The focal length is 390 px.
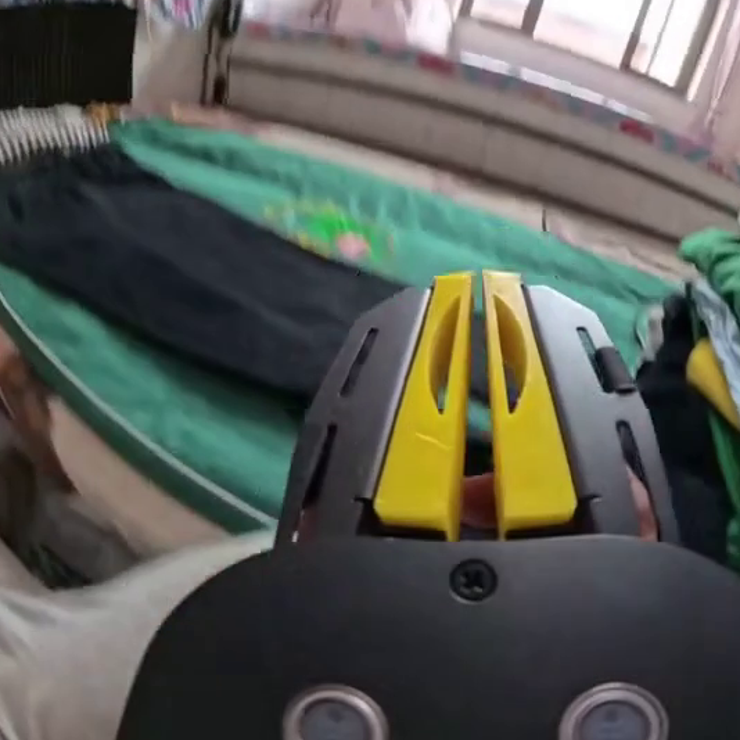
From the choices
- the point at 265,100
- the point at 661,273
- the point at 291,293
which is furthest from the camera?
the point at 265,100

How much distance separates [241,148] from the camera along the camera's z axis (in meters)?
1.212

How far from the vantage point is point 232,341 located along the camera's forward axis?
1.941 feet

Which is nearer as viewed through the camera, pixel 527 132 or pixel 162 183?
pixel 162 183

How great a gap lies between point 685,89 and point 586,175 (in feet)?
10.062

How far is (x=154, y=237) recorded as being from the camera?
75.5 centimetres

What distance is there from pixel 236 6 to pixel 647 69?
411.9 cm

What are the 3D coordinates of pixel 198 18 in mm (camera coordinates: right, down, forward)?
(-1149, -1826, 1589)

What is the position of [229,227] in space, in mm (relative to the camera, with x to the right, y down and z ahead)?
(-323, -292, 823)

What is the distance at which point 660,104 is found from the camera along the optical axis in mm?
2660

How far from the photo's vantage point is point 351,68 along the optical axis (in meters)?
1.730

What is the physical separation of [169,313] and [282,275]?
22.3 centimetres

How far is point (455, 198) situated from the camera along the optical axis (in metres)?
1.105

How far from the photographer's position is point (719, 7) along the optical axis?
1715 mm

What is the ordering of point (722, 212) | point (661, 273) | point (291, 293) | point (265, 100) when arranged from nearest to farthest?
point (291, 293), point (661, 273), point (722, 212), point (265, 100)

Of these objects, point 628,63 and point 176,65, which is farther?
point 628,63

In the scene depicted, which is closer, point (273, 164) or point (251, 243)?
point (251, 243)

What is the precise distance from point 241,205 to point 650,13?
4.672 meters

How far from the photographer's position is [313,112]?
6.482 feet

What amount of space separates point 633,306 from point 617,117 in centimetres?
134.8

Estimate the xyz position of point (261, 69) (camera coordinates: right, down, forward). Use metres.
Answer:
(-0.773, -1.680, 1.890)

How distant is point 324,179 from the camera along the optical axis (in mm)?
1117

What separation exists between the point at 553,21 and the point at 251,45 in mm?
3300
